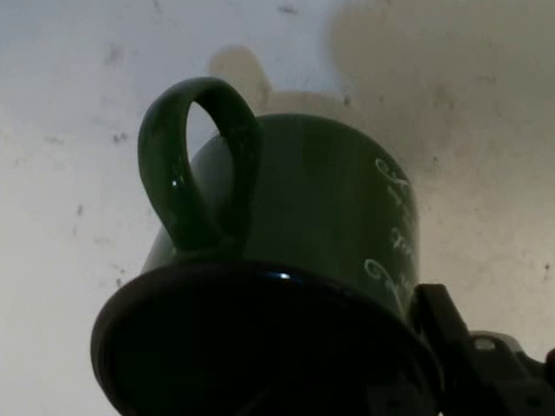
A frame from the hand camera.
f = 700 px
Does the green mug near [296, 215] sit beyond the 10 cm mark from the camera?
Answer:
yep
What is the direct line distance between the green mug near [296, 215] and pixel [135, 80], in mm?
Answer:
Around 139 mm, point to point.
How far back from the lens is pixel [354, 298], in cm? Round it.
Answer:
Looks like 14 cm.
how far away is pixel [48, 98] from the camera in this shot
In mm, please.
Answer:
283 mm or so.
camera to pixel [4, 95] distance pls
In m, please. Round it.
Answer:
It's about 0.29 m away.
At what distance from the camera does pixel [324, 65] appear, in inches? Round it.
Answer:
Its depth is about 10 in.
